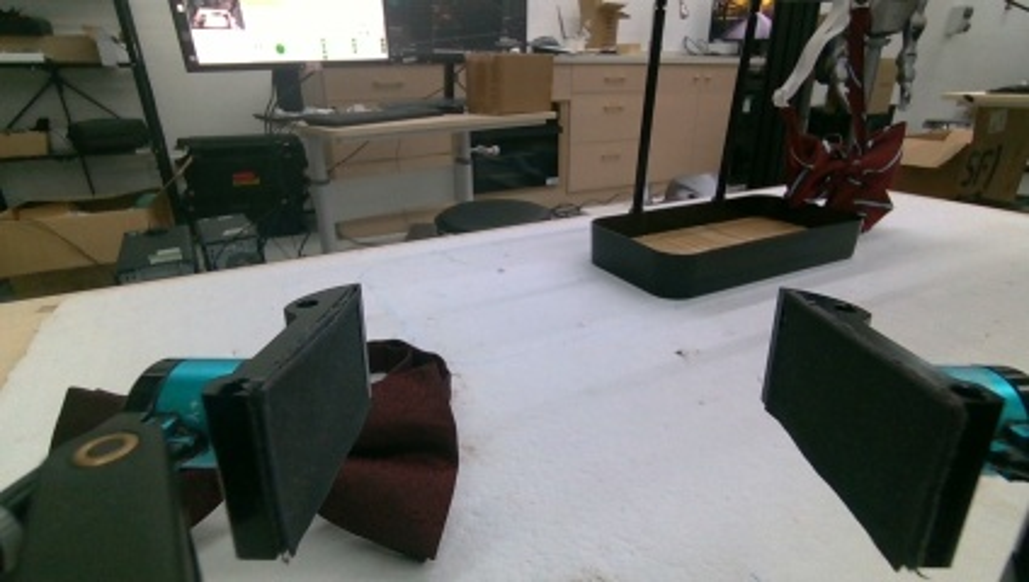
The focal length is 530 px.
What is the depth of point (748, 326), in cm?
29.5
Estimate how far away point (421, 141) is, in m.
2.19
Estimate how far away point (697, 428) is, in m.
0.21
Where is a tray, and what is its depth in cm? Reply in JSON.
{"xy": [785, 241], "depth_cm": 35.5}
